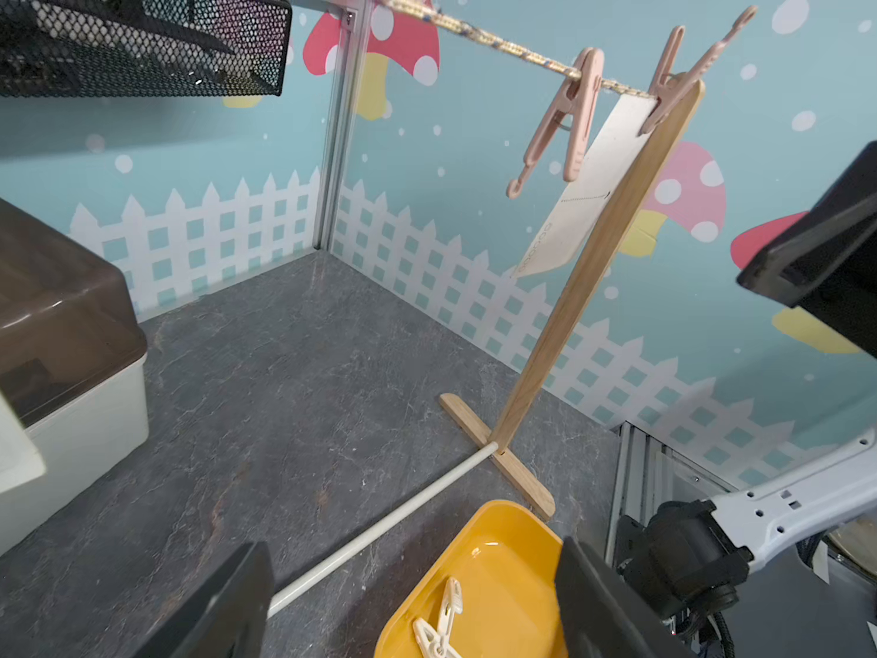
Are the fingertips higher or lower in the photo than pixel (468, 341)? lower
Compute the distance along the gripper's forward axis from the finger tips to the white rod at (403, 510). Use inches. 10.5 in
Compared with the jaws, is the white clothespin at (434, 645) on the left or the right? right
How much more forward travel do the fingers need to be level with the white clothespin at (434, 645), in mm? 148 mm
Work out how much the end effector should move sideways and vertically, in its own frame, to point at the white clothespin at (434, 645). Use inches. right 0.9 in, down 12.5 in
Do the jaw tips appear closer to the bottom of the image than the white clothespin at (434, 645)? no
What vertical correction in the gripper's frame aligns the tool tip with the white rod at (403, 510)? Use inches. down 11.2 in
